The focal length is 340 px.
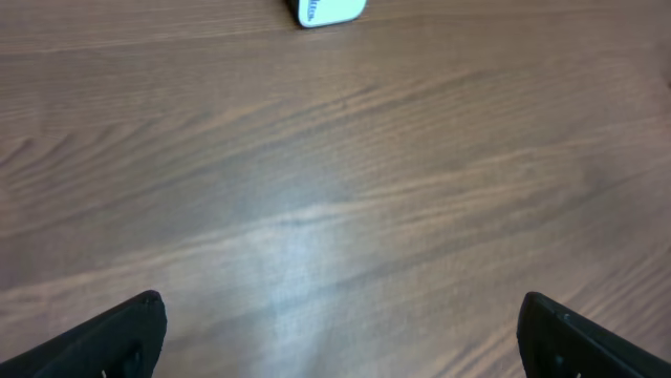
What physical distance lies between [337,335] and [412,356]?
69mm

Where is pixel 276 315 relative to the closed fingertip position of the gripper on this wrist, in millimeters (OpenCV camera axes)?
(-49, 69, 183)

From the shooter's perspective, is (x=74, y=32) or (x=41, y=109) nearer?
(x=41, y=109)

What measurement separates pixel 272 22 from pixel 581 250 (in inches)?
17.04

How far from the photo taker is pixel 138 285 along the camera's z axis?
26.2 centimetres

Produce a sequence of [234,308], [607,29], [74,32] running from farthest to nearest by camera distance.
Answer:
[607,29] > [74,32] > [234,308]

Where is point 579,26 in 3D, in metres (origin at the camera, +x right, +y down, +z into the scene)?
(0.384, -0.259, 0.534)

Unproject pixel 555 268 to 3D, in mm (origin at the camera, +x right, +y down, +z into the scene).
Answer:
(233, 84, 361)

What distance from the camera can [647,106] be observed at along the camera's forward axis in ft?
1.655

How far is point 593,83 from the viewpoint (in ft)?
1.614

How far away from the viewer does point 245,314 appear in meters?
0.273

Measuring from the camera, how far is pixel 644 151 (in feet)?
1.527

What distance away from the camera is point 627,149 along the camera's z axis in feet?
1.505

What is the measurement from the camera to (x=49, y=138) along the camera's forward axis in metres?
0.284

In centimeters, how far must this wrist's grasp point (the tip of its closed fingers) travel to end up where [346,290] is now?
21.1

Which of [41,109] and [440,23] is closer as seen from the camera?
[41,109]

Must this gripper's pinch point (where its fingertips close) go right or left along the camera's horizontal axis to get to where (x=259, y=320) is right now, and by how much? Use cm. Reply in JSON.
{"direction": "left", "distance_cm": 6.2}

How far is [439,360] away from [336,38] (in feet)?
1.168

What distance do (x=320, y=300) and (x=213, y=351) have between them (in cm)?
9.1

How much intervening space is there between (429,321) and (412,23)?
0.362 meters

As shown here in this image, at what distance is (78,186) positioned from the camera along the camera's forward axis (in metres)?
0.276

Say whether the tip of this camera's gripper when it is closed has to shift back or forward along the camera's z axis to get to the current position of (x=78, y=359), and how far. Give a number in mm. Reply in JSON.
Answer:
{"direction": "back", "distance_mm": 28}

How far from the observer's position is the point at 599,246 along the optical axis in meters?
0.387

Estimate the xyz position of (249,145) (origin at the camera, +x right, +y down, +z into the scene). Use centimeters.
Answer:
(-8.4, -4.3, 32.6)

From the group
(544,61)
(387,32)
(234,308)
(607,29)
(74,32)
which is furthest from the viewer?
(607,29)

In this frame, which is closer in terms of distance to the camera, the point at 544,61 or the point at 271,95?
the point at 271,95

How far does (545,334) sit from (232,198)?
26.8 centimetres
